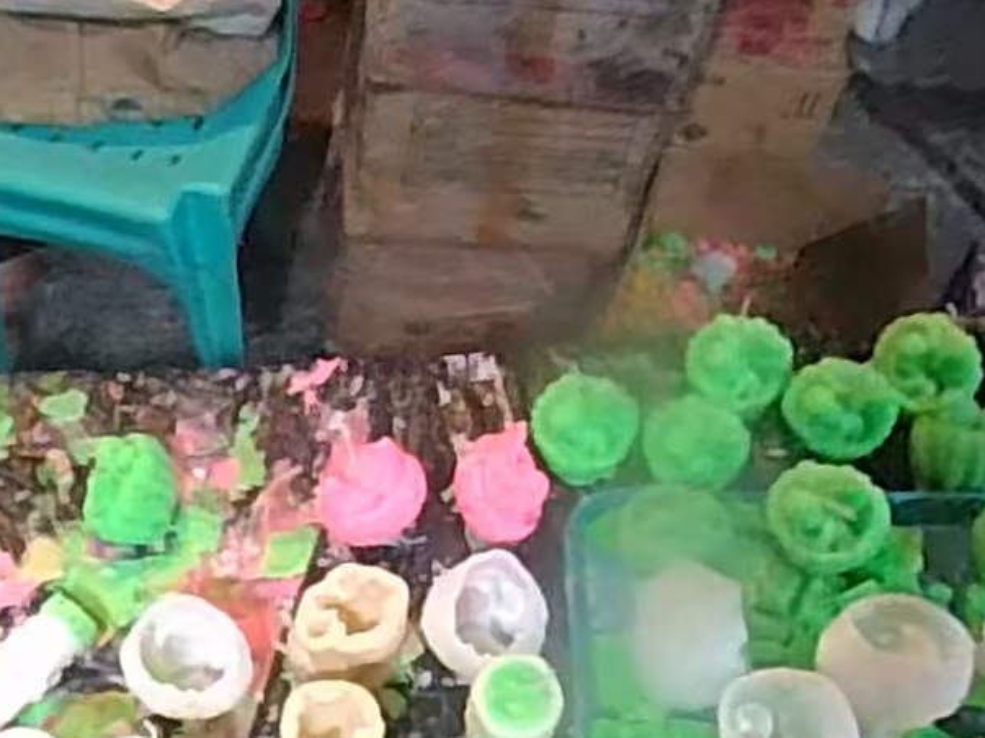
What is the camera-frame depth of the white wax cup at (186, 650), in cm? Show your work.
Edges: (118, 658), (252, 658)
Actual size across the line of sight ≈ 8.3 cm
Size in the image = 252 − 118 = 134 px
Focal length ≈ 1230 px
Distance = focal length × actual size / size in the image = 1230 × 8.3 / 134 = 76.2 cm
